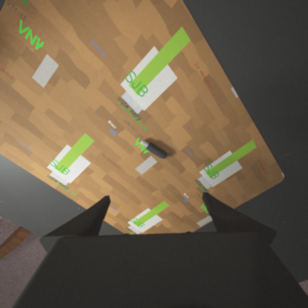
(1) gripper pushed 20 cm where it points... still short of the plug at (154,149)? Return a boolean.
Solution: False
